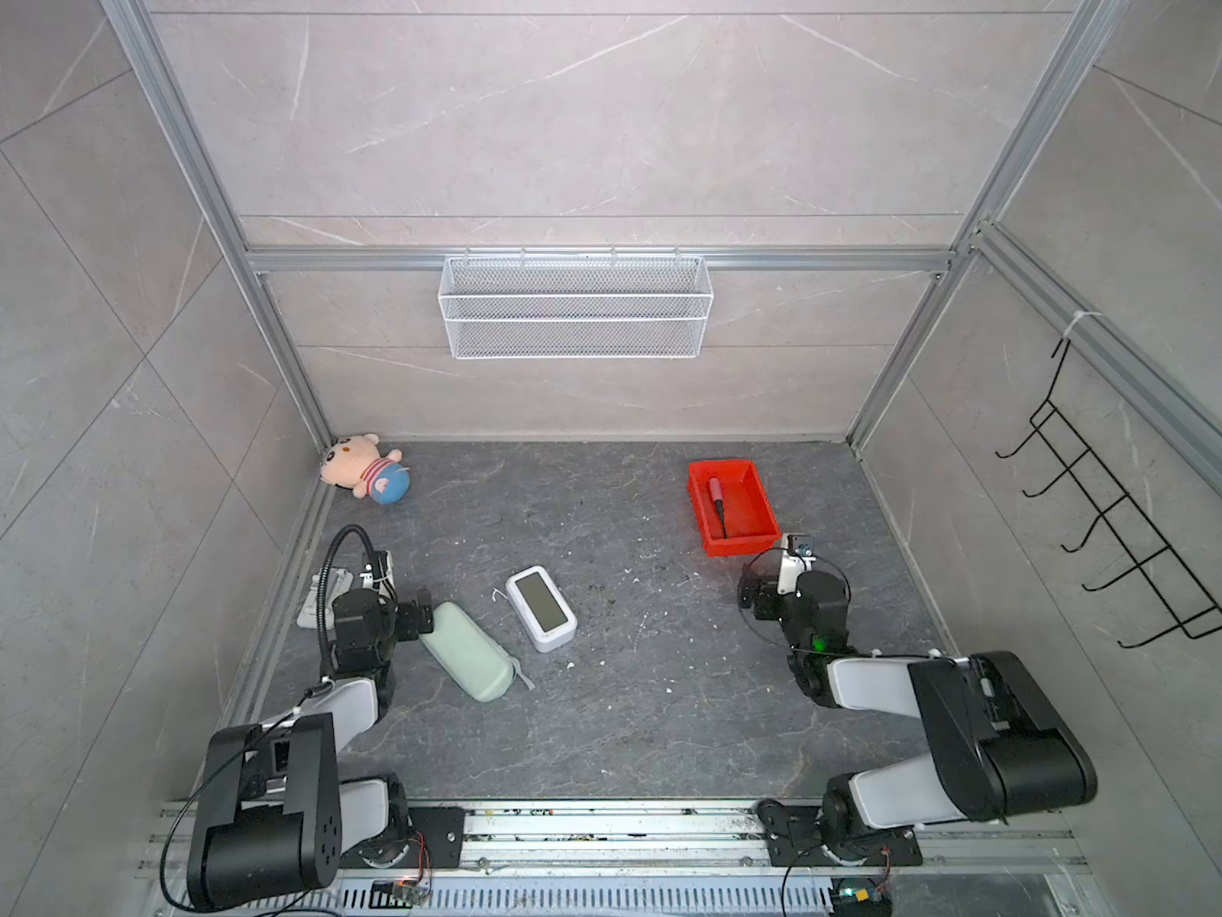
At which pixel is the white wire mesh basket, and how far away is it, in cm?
(525, 312), 103.2 cm
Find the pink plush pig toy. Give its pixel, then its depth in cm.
(358, 464), 109.0 cm
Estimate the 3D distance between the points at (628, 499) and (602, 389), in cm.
24.0
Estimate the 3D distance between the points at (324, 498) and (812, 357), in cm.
103.8
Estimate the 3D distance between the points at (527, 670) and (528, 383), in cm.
58.1
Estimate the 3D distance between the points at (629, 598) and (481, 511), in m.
0.344
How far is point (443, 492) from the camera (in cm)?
114.6
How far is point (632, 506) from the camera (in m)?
1.125
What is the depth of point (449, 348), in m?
0.948
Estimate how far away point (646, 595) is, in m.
0.991
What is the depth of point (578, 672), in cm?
90.4
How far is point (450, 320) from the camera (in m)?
0.901
